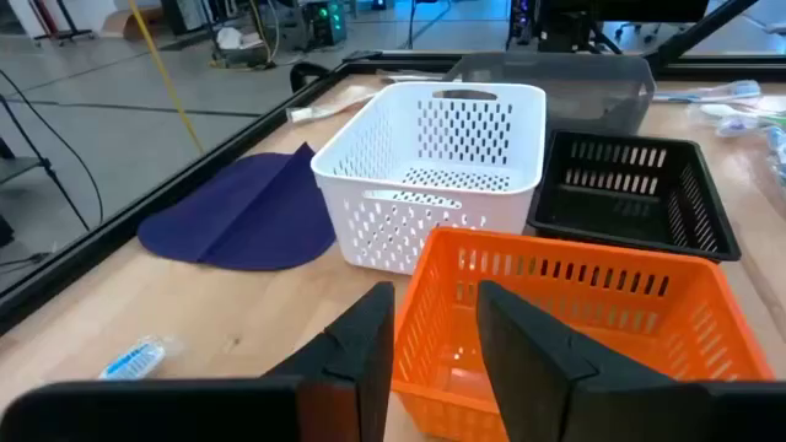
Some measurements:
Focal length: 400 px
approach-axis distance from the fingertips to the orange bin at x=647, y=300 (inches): 3.9
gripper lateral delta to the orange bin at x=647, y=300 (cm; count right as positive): +13.2
